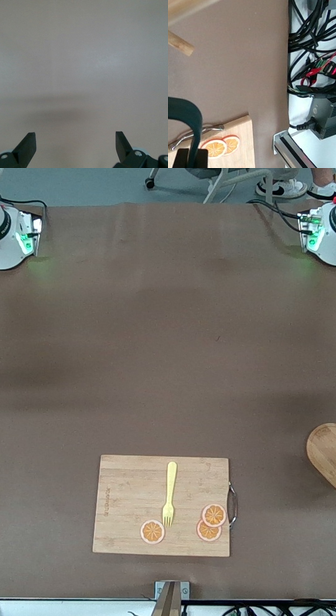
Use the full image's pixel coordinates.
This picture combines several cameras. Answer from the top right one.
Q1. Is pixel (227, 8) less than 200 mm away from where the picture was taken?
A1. No.

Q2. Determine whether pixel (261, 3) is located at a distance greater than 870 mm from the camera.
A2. No.

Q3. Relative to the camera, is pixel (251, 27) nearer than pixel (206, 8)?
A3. No.

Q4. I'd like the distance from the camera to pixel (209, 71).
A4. 432 mm.

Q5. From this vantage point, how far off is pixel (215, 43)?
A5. 406 mm.

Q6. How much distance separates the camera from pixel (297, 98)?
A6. 607 mm.

